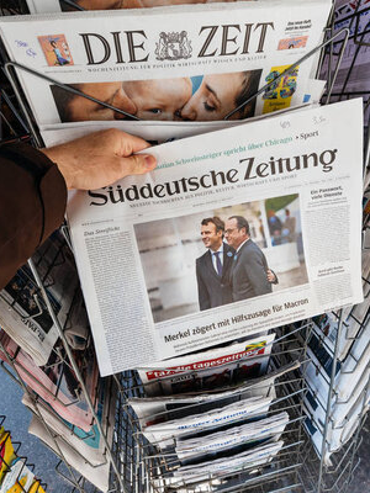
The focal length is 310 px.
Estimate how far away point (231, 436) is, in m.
0.597
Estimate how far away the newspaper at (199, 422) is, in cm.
56.8
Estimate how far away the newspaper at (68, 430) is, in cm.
56.2
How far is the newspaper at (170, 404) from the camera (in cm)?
53.8
